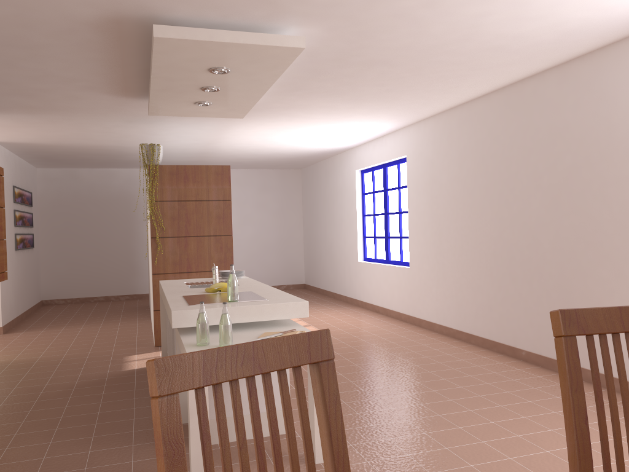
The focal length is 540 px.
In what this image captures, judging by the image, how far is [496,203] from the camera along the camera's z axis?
521 centimetres

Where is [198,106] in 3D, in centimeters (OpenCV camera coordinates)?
(-103, -115, 481)

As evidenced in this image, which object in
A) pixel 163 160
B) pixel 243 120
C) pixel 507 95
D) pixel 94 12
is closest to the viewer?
pixel 94 12

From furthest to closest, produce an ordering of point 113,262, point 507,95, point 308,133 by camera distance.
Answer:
point 113,262, point 308,133, point 507,95

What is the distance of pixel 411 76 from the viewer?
4575 millimetres

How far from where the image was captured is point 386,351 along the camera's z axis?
5.41 m

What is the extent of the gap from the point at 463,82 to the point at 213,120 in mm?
2791

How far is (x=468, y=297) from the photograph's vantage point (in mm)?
5698

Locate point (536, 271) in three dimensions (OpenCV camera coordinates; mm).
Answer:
(1921, 311, 4712)

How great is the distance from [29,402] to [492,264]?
13.7 ft

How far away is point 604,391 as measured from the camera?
395 cm

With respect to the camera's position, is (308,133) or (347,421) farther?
(308,133)

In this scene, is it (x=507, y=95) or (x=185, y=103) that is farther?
(x=507, y=95)

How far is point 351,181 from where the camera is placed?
876cm

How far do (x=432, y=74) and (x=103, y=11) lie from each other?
2.63m

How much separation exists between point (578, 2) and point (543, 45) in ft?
2.48

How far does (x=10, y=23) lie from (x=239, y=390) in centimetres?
319

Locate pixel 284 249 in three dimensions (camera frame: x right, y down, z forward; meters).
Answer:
(-0.63, 0.27, 11.30)

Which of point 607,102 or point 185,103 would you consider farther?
point 185,103

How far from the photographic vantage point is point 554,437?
313 cm

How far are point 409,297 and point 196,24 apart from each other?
4.65 m

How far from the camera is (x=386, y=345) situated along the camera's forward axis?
5696 millimetres

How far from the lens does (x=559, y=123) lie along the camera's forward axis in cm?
439
